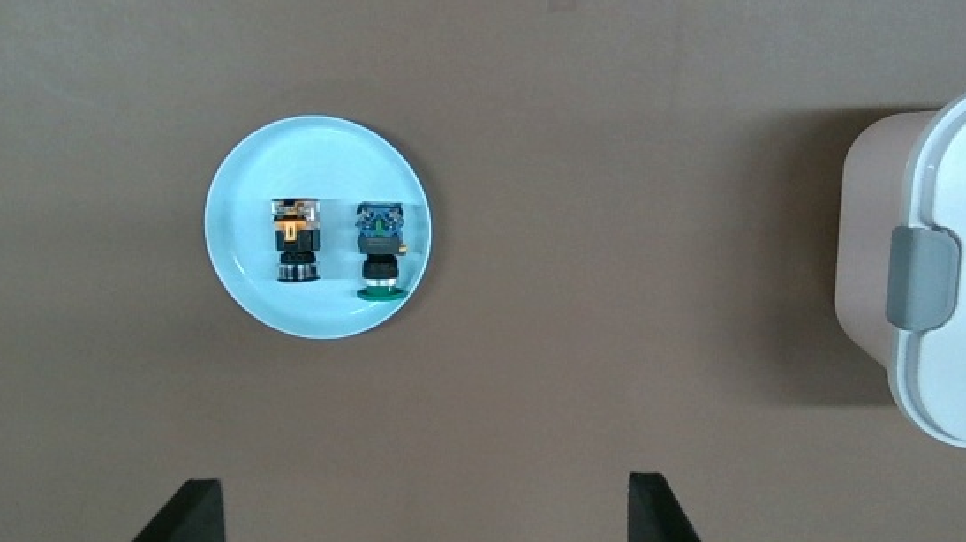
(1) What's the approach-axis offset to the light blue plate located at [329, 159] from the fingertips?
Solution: 402 millimetres
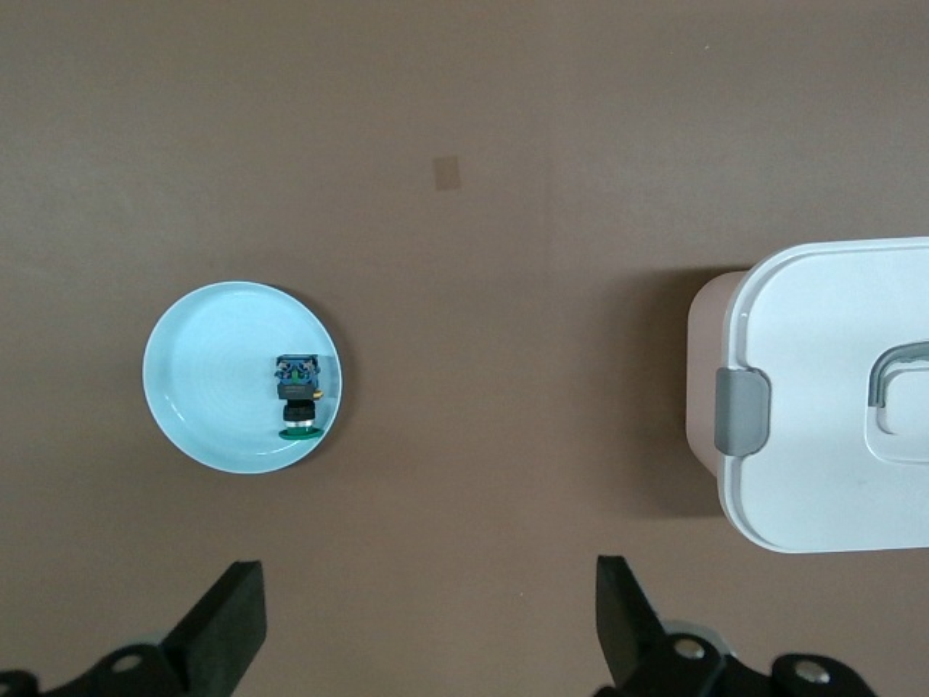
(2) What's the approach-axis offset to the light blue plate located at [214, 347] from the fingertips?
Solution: 374 millimetres
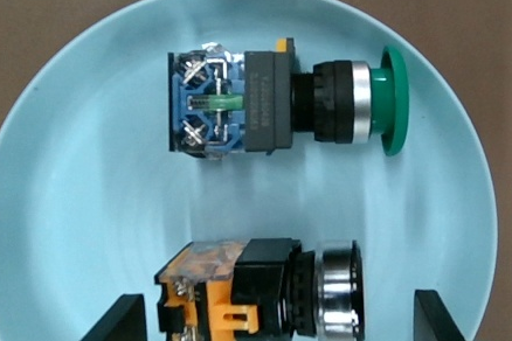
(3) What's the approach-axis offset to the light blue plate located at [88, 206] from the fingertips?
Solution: 11 millimetres
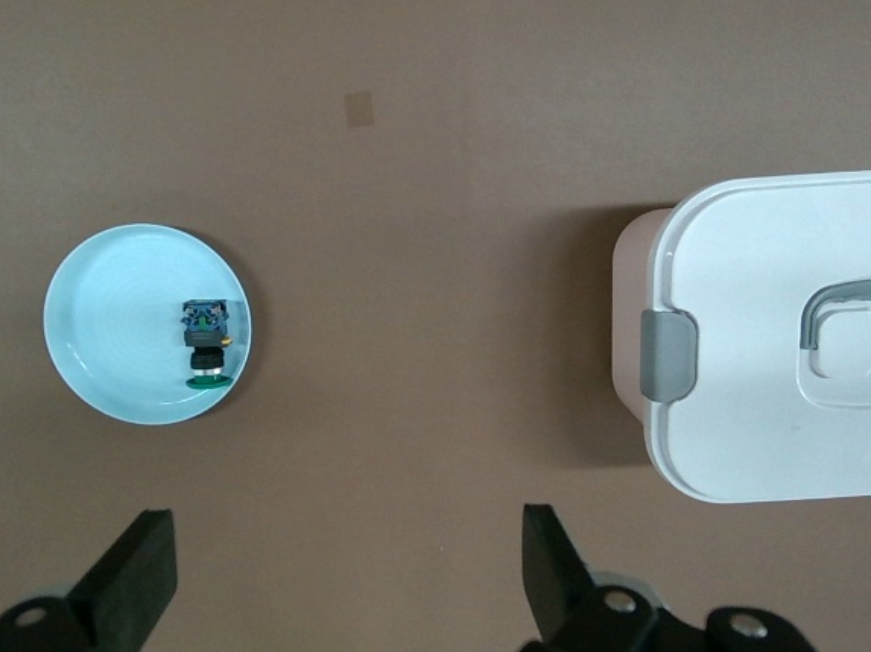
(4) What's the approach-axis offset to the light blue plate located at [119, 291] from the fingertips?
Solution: 375 millimetres
